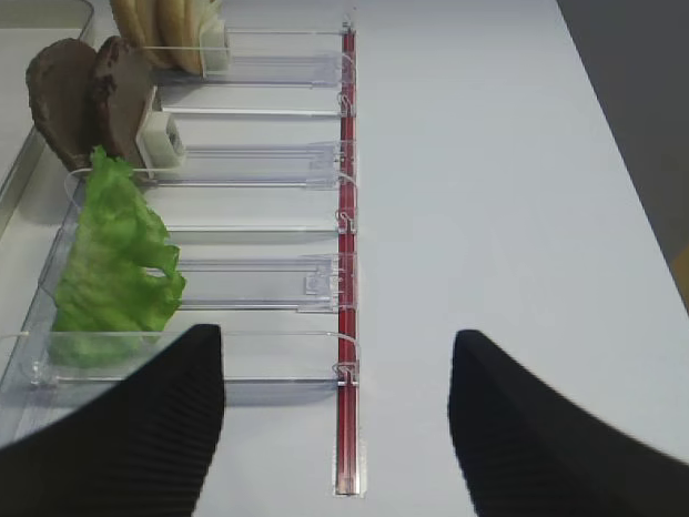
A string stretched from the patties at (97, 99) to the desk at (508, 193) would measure 26.9 cm.
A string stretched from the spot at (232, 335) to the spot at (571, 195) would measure 24.7 cm.
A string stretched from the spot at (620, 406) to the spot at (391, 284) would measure 14.0 cm.
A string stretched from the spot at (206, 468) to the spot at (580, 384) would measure 24.6 cm.
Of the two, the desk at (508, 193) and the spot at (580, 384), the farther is the desk at (508, 193).
